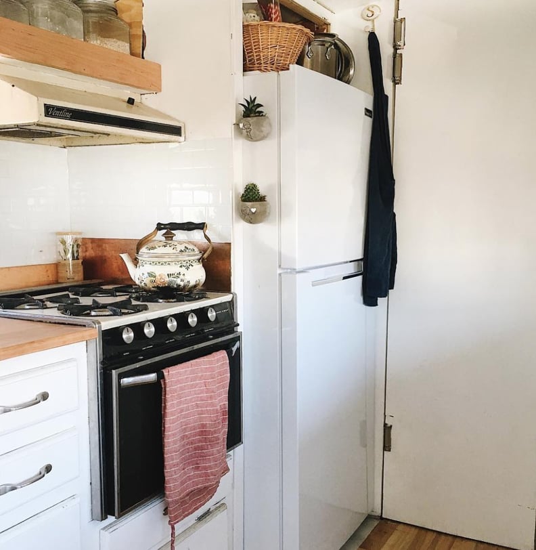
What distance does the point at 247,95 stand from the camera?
2102 mm

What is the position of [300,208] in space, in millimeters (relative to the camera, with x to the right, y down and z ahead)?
(110, -223, 2086)

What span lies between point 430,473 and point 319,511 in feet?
2.05

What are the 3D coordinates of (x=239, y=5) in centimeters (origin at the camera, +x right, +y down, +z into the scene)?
(-9, -89, 205)

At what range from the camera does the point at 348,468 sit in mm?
2518

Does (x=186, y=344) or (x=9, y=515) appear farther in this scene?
(x=186, y=344)

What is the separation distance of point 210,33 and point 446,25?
3.29ft

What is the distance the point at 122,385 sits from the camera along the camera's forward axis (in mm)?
1660

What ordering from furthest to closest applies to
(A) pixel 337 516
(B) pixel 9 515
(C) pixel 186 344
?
(A) pixel 337 516
(C) pixel 186 344
(B) pixel 9 515

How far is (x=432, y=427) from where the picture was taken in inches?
104

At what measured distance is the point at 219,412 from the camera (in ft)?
6.34

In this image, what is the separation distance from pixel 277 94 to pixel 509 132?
973mm

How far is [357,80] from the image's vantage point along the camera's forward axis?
2654 millimetres

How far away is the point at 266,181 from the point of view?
6.88 ft

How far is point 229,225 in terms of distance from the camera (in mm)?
2125

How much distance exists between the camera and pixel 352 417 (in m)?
2.53

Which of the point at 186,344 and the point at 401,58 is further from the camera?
the point at 401,58

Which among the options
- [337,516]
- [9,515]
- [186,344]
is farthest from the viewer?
[337,516]

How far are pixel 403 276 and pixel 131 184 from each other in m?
1.19

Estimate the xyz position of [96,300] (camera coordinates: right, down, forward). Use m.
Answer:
(-0.55, 0.08, 1.98)

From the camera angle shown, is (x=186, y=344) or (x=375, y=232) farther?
(x=375, y=232)

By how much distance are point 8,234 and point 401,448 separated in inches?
71.6

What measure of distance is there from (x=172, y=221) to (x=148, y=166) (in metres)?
0.22
